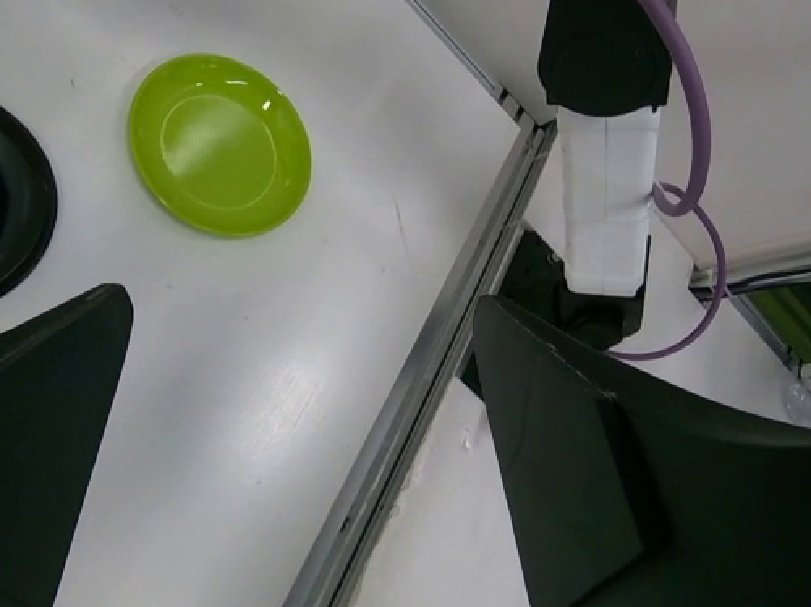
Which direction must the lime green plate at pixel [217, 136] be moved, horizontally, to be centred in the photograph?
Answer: right
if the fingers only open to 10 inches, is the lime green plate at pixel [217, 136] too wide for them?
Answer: No.
